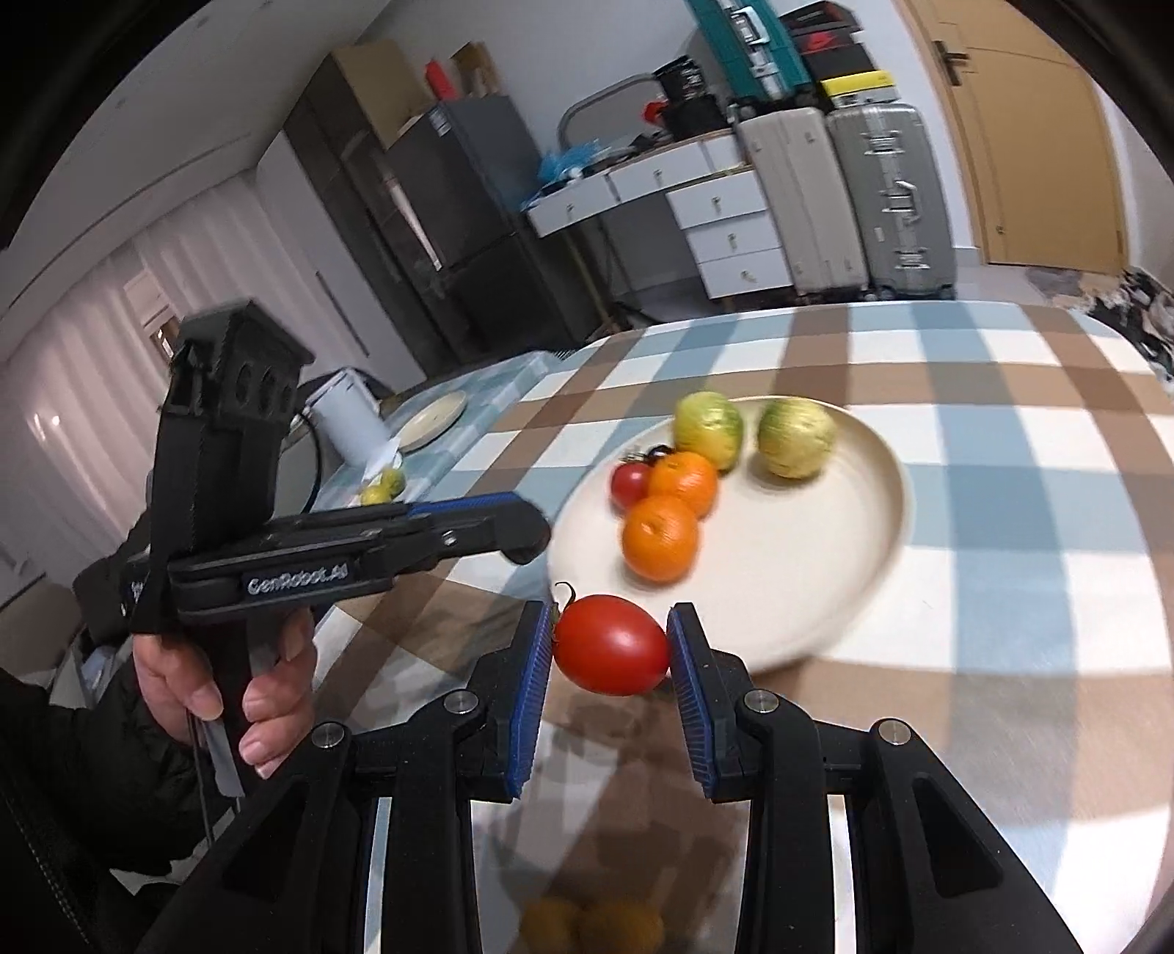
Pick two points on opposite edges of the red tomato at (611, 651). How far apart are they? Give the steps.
Actual size ≈ 2.8 cm
Edges: (611, 595), (611, 695)
Size in pixels = 695 − 595 = 100 px
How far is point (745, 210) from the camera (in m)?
1.315
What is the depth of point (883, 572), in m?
0.161
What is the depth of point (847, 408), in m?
0.285
